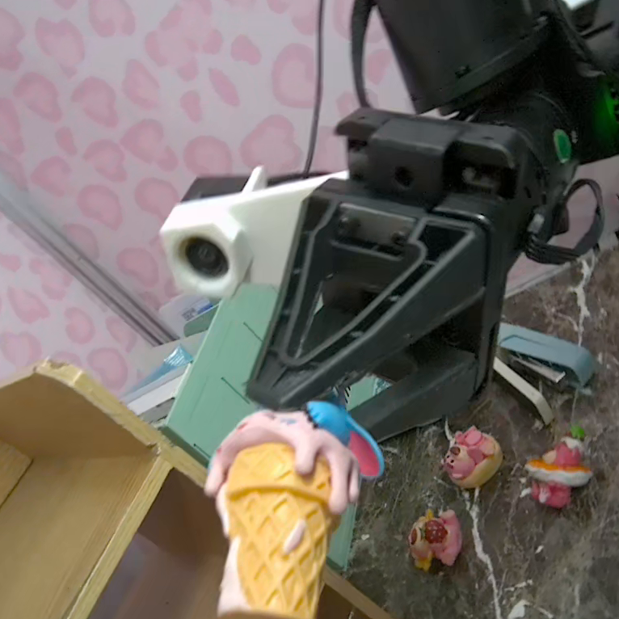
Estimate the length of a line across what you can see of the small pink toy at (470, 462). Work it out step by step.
True span: about 5.9 cm
Edges: (457, 485), (487, 434)
Span in pixels = sqrt((487 - 457)^2 + (485 - 434)^2) = 59 px
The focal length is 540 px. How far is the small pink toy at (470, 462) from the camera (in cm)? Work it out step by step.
Depth = focal length * true span / span in pixels = 540 * 5.9 / 59 = 54.0 cm
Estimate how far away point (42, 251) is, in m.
0.861
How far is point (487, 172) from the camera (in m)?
0.173
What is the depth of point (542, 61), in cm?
22.7
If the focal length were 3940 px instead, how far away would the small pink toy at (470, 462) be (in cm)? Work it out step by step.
Depth = focal length * true span / span in pixels = 3940 * 5.9 / 59 = 394.0 cm
